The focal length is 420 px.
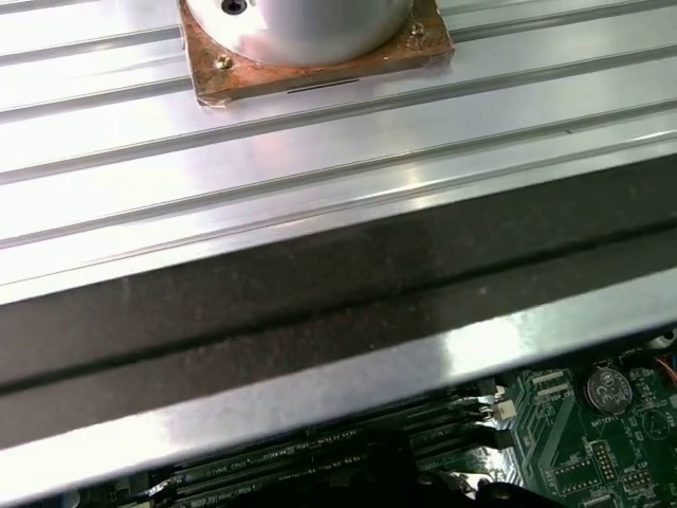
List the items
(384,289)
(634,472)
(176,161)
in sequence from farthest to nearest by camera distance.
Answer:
(176,161) → (634,472) → (384,289)

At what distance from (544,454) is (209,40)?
0.918 feet

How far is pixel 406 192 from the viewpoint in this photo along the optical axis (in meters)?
0.238

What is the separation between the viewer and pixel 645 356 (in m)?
0.193

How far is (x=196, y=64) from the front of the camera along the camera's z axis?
0.242m

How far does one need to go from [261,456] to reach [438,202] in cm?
15.8

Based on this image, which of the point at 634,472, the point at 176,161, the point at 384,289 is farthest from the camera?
the point at 176,161

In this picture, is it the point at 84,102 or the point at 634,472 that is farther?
the point at 84,102

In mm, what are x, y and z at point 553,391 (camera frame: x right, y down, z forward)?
(97, 60, 188)

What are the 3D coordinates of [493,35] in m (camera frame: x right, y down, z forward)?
(0.101, -0.146, 0.270)

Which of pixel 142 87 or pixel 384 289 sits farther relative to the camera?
pixel 142 87

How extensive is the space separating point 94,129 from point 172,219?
75mm

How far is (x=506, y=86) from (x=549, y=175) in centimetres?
6.4

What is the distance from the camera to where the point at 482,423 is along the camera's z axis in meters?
0.177

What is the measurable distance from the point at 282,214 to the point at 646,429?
20.2 centimetres

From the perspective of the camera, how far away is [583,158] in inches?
9.83

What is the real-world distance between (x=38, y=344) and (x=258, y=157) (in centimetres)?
21.2

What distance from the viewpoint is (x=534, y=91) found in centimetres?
26.0

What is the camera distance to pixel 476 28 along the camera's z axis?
271 mm

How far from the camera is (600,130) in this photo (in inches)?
10.04

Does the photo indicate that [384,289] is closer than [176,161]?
Yes

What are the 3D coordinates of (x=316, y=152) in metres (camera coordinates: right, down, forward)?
(-0.013, -0.061, 0.242)

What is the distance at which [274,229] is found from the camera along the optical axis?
0.228m
